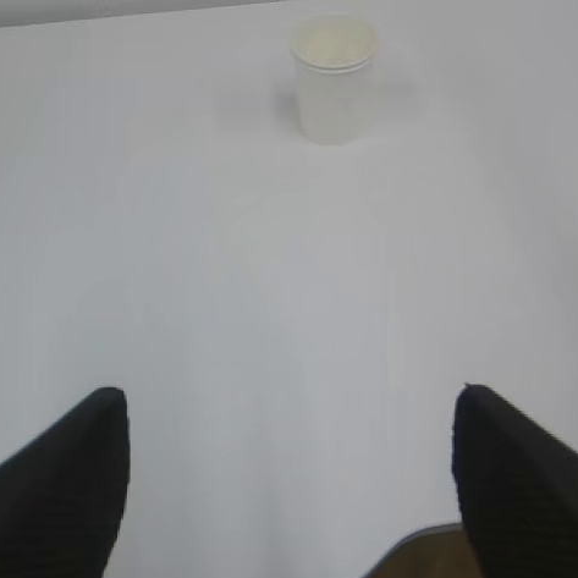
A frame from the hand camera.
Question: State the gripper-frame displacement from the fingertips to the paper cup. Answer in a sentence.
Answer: The end effector reaches the paper cup with its fingertips after moving 3.9 centimeters to the right, 7.2 centimeters up and 42.4 centimeters forward.

